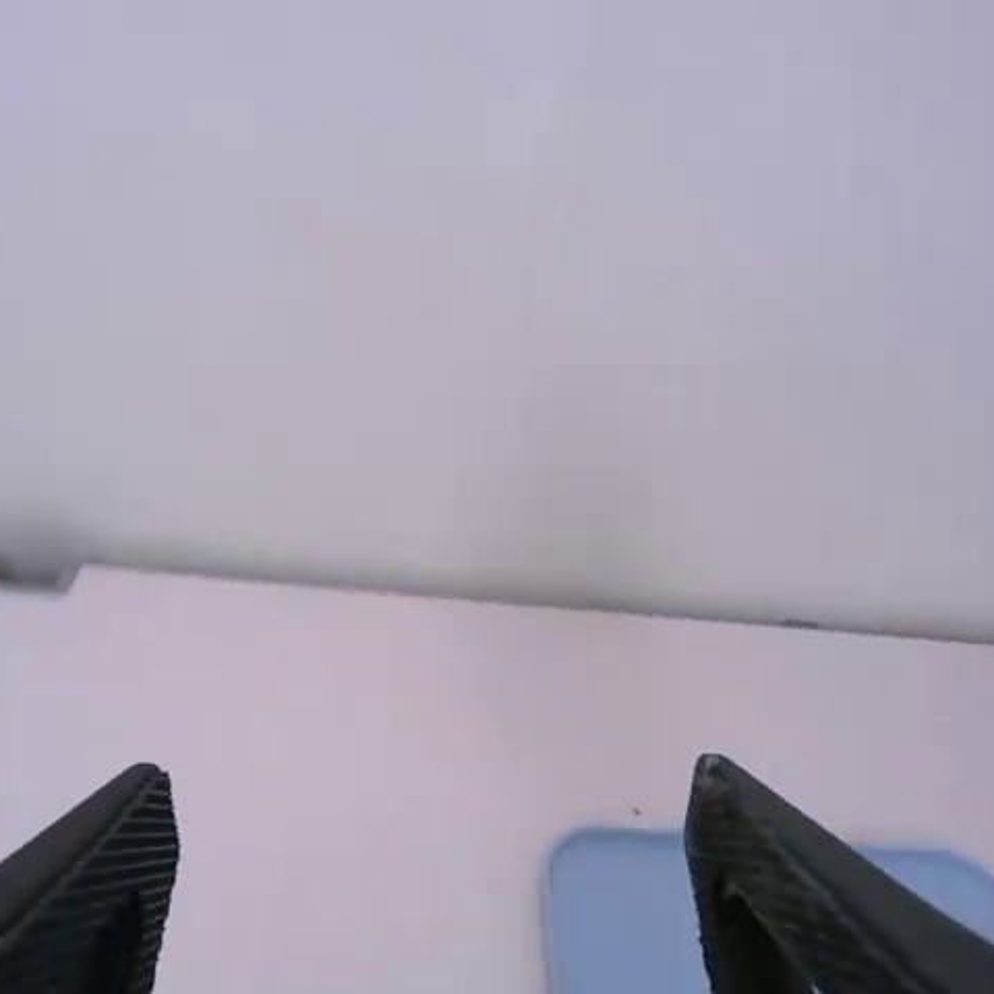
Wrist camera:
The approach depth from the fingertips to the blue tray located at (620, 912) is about 8.7 in.
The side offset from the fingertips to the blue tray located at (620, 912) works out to 4.0 in right.
